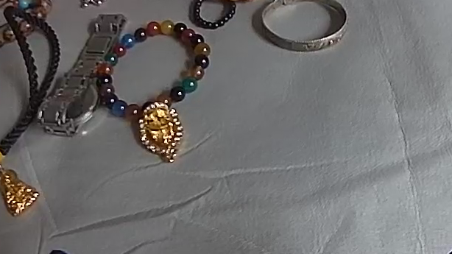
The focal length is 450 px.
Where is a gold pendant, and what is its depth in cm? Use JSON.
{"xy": [159, 127], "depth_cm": 20.6}
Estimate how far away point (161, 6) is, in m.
0.28
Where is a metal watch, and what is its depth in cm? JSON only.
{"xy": [73, 101], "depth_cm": 21.5}
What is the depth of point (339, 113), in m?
0.21
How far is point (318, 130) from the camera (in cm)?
20.6
